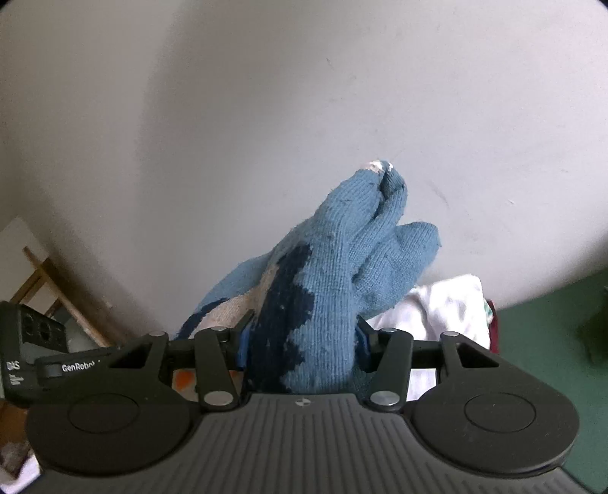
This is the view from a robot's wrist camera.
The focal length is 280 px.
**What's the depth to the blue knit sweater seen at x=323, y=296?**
9.4 cm

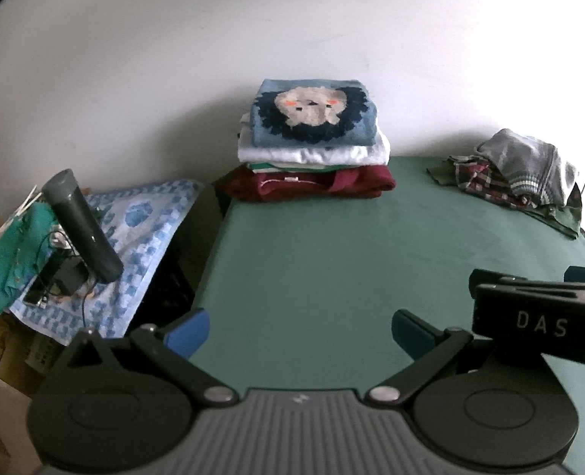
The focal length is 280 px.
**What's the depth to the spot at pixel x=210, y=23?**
43.5 cm

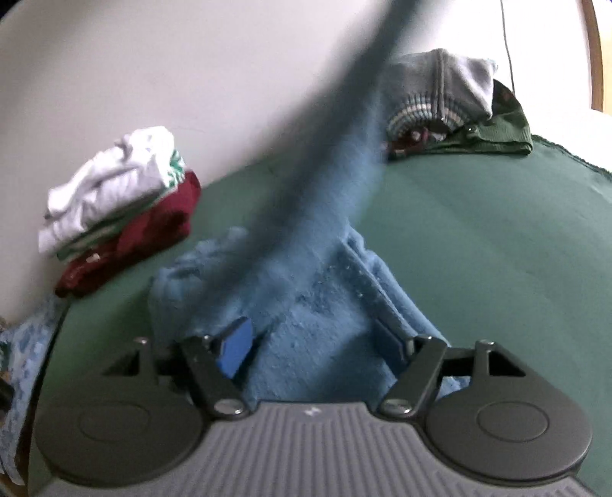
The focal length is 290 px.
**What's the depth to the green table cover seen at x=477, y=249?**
19.3 cm

